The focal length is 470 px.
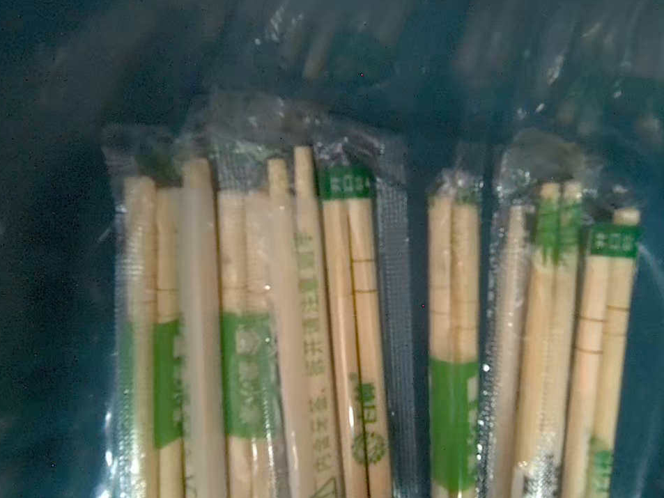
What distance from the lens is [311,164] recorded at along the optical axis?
9.9 cm

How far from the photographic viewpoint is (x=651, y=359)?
9.4cm

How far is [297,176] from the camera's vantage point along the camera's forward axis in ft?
0.324

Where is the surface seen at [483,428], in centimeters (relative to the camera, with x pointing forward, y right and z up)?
(9.8, 3.4, -3.8)

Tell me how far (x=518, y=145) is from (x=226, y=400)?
0.263ft

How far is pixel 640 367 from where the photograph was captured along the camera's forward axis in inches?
3.70

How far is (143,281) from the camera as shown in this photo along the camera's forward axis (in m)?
0.105

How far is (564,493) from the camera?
0.092 m

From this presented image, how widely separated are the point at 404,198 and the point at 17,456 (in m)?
0.098

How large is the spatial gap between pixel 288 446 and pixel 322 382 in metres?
0.016

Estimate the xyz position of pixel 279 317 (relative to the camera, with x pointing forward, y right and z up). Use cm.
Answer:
(10.1, -1.0, -1.4)

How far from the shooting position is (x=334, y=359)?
3.95 inches

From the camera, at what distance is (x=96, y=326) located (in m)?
0.114

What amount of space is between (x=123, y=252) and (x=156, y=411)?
0.033m

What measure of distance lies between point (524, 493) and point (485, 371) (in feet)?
0.087

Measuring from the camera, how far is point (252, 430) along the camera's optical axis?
0.341ft

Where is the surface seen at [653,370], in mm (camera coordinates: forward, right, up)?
(94, 72, -25)

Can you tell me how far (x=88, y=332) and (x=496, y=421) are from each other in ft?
0.307
